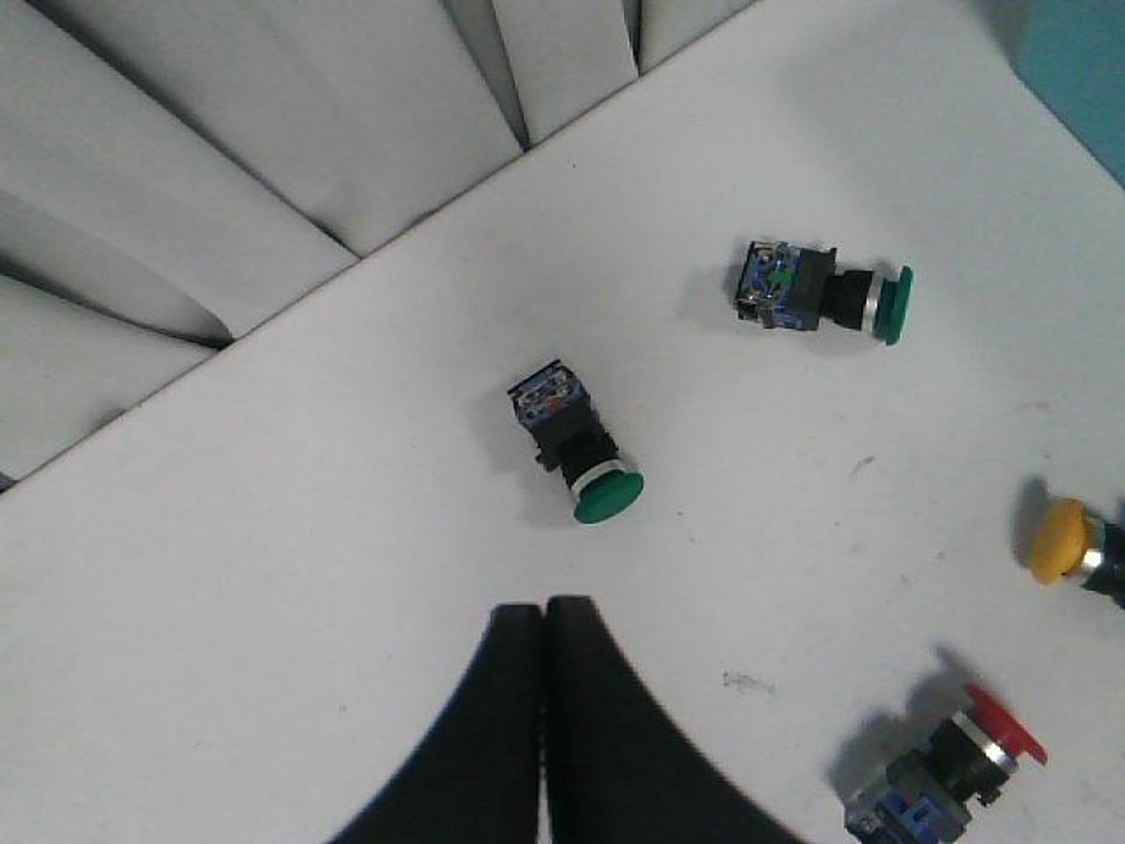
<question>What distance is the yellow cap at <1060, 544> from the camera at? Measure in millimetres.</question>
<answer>362</answer>
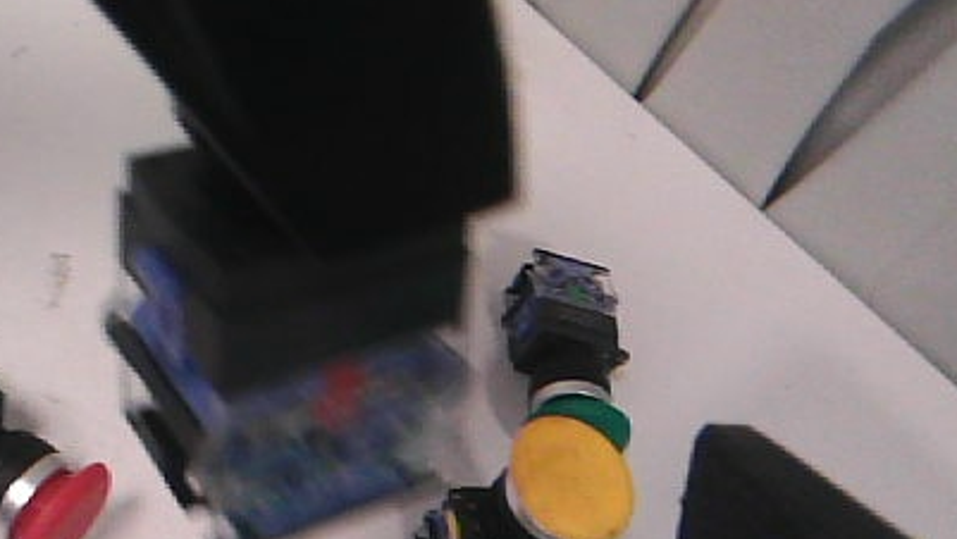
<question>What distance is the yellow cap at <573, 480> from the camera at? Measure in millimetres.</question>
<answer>340</answer>
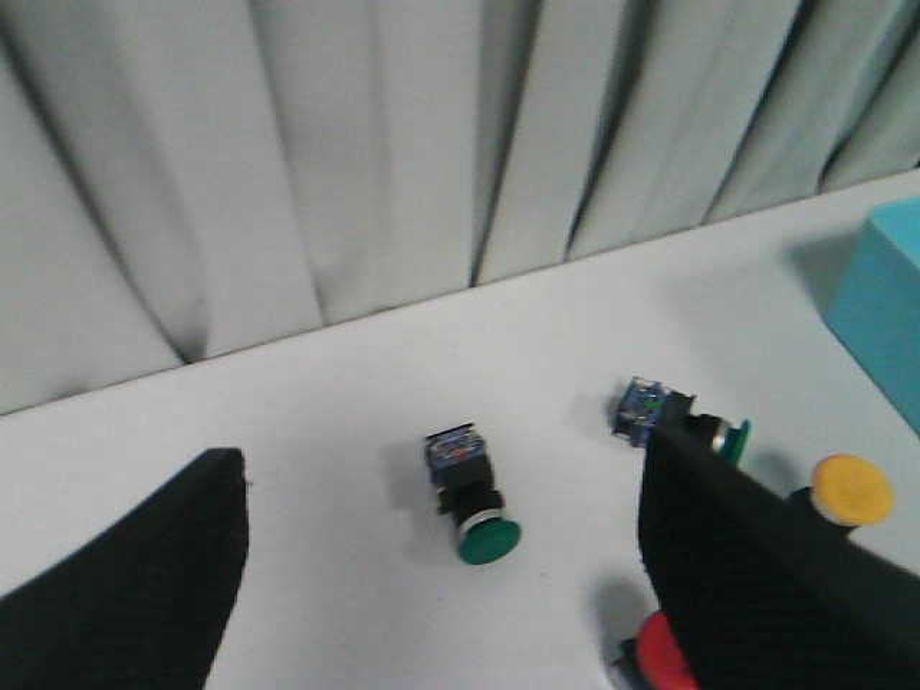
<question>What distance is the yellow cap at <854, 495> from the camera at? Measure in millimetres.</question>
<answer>361</answer>
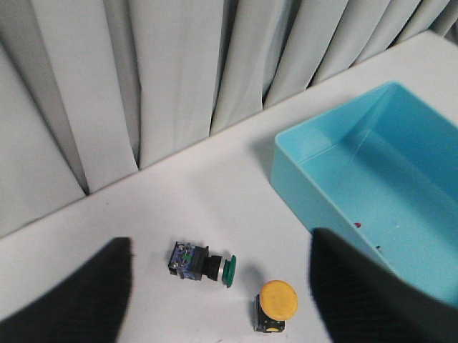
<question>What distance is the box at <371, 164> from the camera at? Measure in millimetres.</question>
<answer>546</answer>
